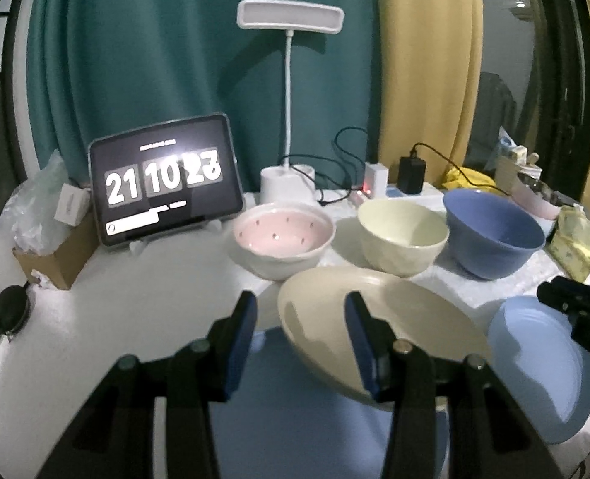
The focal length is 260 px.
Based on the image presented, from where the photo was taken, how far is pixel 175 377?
59 mm

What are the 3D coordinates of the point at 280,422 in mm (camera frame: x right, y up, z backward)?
(-11, -139, -156)

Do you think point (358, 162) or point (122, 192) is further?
point (358, 162)

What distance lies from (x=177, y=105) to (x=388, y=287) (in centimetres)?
42.2

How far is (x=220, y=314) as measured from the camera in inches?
9.82

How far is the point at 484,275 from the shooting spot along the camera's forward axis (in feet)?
0.83

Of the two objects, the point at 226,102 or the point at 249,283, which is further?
the point at 226,102

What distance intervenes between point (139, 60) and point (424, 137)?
53.6 cm

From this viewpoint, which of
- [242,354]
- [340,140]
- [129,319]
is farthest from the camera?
[340,140]

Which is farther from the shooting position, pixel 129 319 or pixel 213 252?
pixel 213 252

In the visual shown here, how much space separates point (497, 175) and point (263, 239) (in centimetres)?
55.4

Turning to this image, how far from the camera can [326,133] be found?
0.42 m

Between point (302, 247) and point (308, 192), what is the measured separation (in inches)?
4.59

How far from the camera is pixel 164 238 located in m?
0.36

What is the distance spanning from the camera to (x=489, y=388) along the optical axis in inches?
2.00

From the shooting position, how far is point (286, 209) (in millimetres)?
340

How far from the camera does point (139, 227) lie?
333 mm

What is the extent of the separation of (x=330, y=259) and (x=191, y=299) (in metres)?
0.18

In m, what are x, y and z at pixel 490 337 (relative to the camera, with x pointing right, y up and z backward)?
(0.192, -0.098, -0.181)

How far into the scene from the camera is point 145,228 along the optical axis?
337mm

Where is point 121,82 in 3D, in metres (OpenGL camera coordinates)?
(-0.303, 0.271, -0.300)

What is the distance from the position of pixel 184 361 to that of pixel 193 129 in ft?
1.26

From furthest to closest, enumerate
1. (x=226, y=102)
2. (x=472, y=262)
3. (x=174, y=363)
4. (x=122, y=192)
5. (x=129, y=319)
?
(x=226, y=102), (x=122, y=192), (x=472, y=262), (x=129, y=319), (x=174, y=363)
